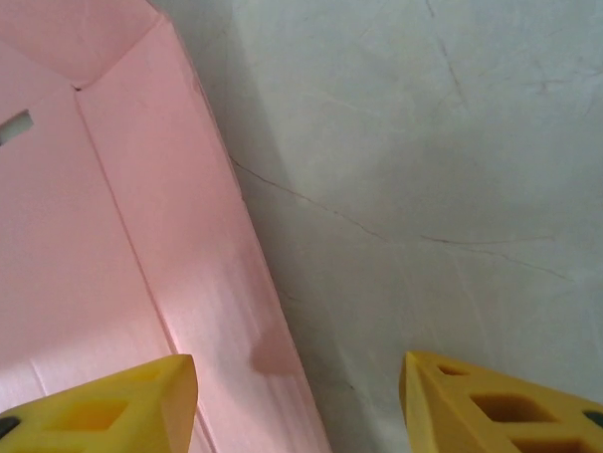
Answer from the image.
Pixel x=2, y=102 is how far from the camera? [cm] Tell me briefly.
Seen from the camera, pixel x=2, y=102 lies at a depth of 11 centimeters.
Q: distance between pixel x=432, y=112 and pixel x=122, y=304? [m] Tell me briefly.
A straight line from pixel x=432, y=112 to pixel x=122, y=304 would be 0.10 meters long.
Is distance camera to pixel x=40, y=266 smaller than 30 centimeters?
yes
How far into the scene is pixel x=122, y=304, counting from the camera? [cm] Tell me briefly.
The distance between the lens and pixel x=122, y=304 is 12 centimeters.
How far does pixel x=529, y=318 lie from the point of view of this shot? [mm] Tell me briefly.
The camera is separated from pixel x=529, y=318 by 87 millimeters.
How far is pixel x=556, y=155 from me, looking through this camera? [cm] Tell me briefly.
In camera coordinates, pixel x=556, y=155 has a depth of 8 centimeters.
